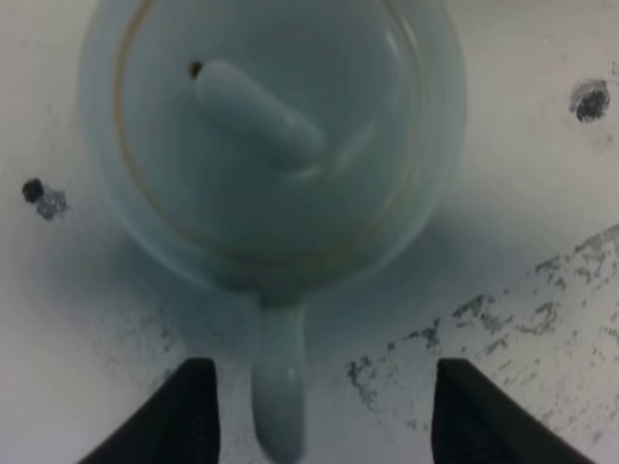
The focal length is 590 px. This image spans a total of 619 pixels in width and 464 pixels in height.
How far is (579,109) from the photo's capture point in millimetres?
146

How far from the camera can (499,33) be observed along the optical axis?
14.4 cm

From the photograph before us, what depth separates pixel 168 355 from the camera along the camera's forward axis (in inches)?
6.32

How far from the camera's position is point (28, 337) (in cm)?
16.3

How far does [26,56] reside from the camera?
146 mm

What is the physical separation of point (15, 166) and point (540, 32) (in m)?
0.135

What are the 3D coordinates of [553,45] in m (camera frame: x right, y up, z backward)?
(0.060, 0.045, -0.144)

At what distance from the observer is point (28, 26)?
0.476 ft

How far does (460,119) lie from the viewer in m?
0.147

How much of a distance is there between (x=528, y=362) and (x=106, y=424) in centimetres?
11.7

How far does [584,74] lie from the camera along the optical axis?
144 mm

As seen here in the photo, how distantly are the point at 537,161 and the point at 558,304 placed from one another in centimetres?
3.8

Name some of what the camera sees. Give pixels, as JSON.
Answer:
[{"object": "handle", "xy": [280, 396]}]

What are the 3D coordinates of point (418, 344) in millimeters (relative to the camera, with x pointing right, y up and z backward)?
(30, -31, -160)

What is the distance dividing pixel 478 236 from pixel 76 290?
4.23 inches
